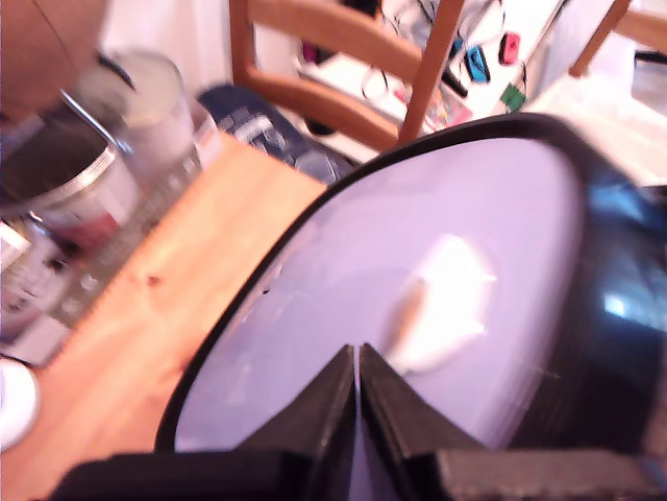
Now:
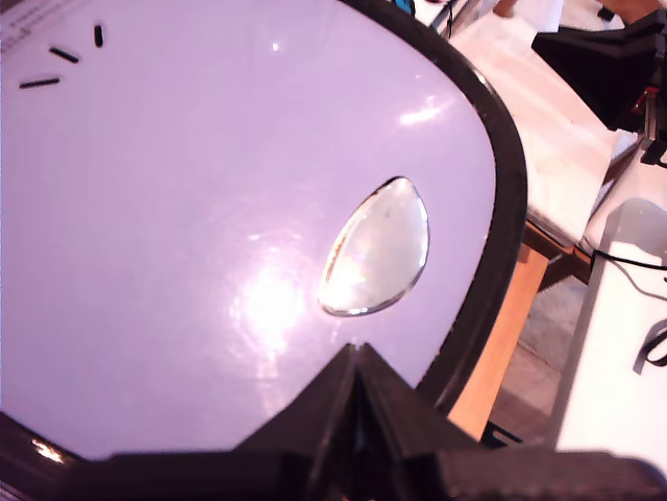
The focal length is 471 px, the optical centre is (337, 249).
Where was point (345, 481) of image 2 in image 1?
on the gripper
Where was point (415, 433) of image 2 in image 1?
on the gripper
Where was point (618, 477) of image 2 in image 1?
on the gripper
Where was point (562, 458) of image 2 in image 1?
on the gripper
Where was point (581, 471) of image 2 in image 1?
on the gripper
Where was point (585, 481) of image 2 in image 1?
on the gripper
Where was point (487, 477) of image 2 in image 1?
on the gripper
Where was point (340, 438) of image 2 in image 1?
on the gripper
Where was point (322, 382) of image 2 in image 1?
on the gripper
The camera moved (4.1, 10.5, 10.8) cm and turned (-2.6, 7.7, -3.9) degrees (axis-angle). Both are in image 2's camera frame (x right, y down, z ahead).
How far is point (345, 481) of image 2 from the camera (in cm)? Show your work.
In image 1: it moves with the camera, so can't triangulate
Depth by eye ≈ 10.6 cm
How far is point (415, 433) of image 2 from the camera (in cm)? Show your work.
In image 1: it moves with the camera, so can't triangulate
Depth by eye ≈ 8.4 cm
